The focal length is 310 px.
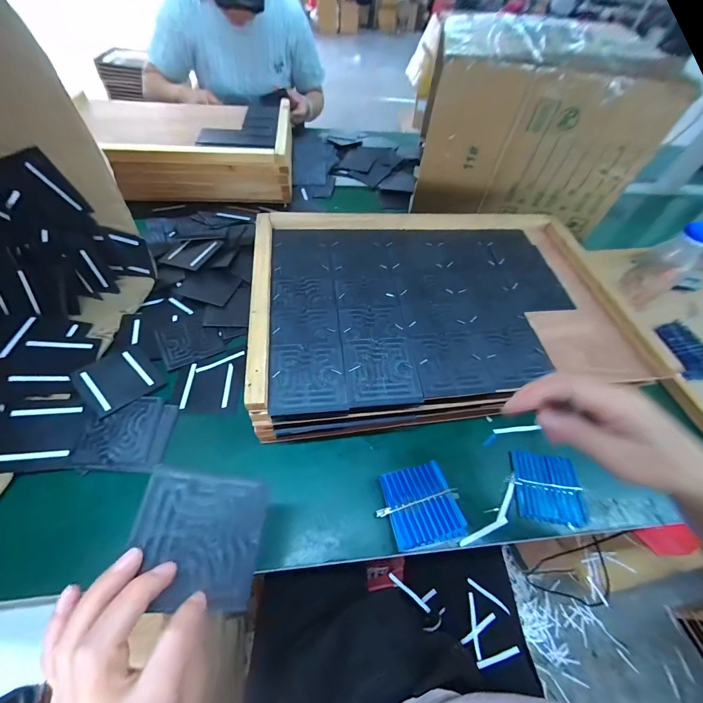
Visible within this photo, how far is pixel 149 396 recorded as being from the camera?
381mm

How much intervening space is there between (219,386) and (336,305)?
18.7 centimetres

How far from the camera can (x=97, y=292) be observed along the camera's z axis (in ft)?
1.499

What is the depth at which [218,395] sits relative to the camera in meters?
0.397

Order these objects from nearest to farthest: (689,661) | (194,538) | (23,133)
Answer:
1. (194,538)
2. (23,133)
3. (689,661)

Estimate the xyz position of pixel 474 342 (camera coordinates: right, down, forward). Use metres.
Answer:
(0.147, -0.011, 0.370)

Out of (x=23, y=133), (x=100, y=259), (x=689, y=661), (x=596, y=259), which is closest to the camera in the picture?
(x=23, y=133)

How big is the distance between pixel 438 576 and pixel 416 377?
296 mm

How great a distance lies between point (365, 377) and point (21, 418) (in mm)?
381

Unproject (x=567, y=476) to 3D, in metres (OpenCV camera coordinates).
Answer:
(0.257, 0.149, 0.369)

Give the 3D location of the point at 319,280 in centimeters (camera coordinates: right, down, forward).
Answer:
(-4.2, -9.2, 39.9)

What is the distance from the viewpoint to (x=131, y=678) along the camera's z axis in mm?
155

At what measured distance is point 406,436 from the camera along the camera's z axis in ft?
1.251

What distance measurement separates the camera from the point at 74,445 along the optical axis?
0.339 metres

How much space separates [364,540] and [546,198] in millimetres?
665

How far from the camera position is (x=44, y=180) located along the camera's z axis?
1.259 feet

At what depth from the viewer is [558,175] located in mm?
563

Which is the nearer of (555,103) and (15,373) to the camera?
(15,373)

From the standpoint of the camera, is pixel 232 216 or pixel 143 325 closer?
pixel 143 325

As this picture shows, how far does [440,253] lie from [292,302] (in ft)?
0.756

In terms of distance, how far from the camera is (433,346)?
0.359 meters

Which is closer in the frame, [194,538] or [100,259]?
[194,538]

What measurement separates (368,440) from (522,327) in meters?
0.238
